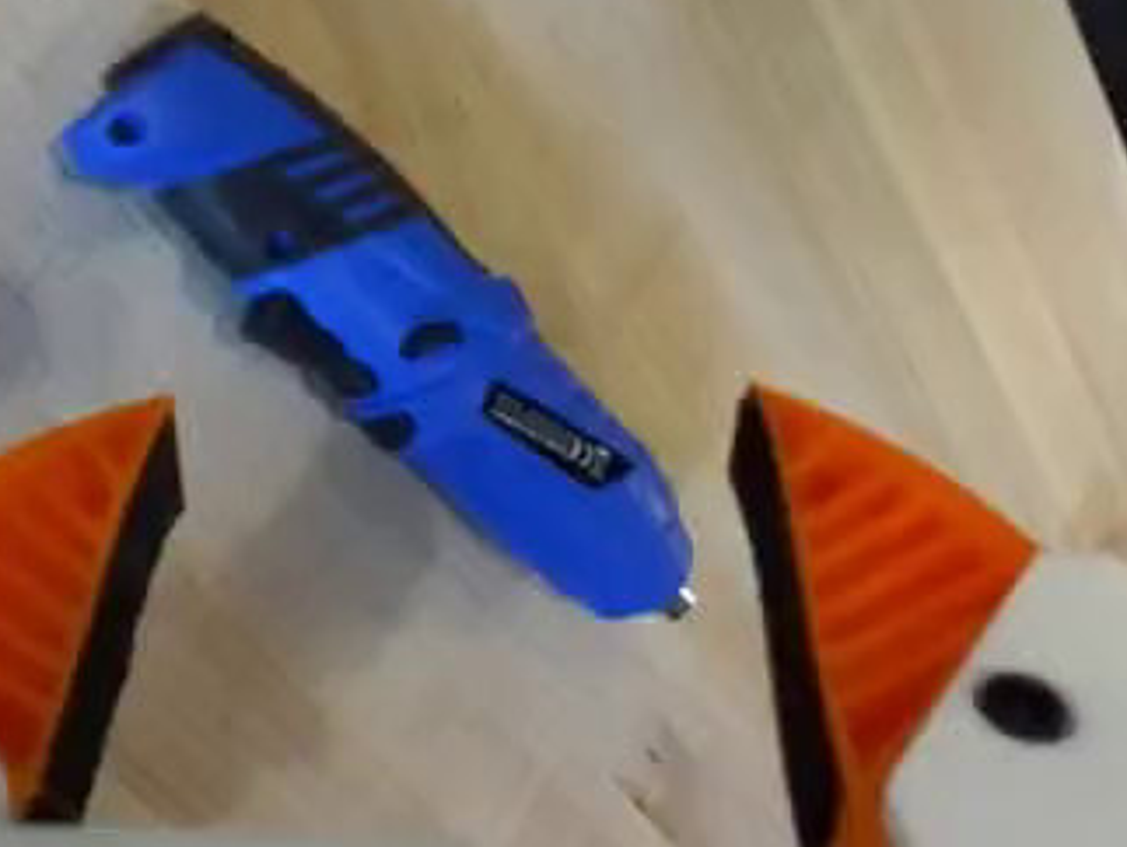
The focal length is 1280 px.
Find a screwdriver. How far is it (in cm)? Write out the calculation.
Location: (383, 330)
Edges: (337, 404), (478, 259)
Size in the image = sqrt((478 - 337)^2 + (404 - 259)^2) = 202 px
Physical size ≈ 4.7 cm
Depth = focal length * physical size / size in the image = 1280 * 4.7 / 202 = 29.8 cm
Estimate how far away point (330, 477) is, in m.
0.324
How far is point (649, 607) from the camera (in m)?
0.338
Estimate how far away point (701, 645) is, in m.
0.409
